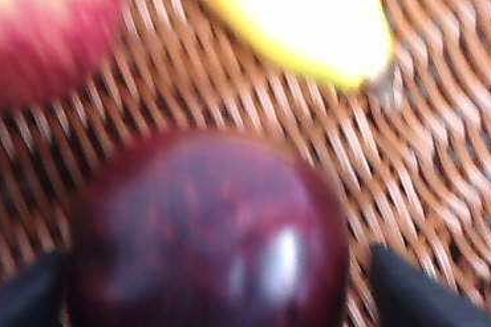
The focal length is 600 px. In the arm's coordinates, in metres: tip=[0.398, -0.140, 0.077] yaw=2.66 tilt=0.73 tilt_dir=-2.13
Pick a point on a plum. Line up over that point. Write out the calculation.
Plum: at (207, 274)
Spot straight below the gripper: (224, 263)
Offset right in the picture ≈ -0.004 m
Offset up in the picture ≈ -0.005 m
Picture right, in the arm's axes = (cos(yaw), sin(yaw)) = (cos(2.66), sin(2.66)) = (-0.886, 0.463)
Picture up, in the arm's axes = (-sin(yaw), cos(yaw)) = (-0.463, -0.886)
Move = offset right × picture right + offset up × picture up = -0.004 × (-0.886, 0.463) + (-0.005) × (-0.463, -0.886) = (0.006, 0.003) m
Goal = tip + move = (0.398, -0.140) + (0.006, 0.003) = (0.404, -0.137) m
Length of the move = √(0.006² + 0.003²) = 0.007 m
Lined up before moving (within 0.02 m)? 0.007 < 0.02, so yes
